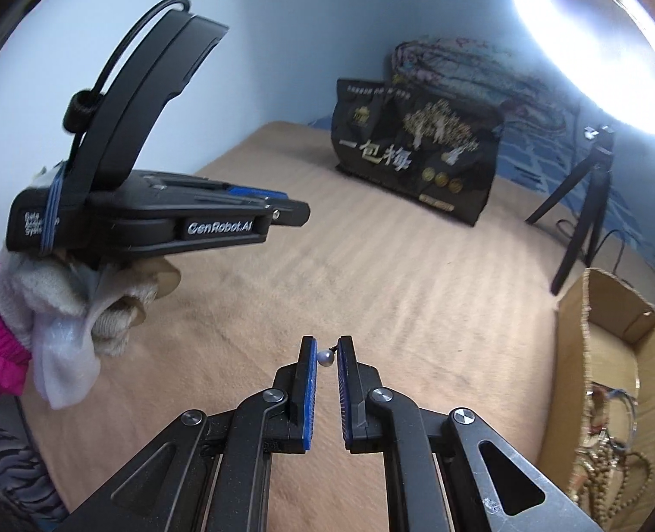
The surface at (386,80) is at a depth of 88 centimeters.
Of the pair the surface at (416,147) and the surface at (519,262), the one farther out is the surface at (416,147).
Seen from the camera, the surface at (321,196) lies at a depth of 35 centimeters.
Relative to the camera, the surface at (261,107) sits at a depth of 51 centimeters.
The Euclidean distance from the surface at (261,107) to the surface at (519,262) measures 58 centimeters.
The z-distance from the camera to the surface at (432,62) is 70 centimeters.
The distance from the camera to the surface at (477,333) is 20 centimeters.
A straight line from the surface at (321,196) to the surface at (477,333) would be 26 centimeters long.
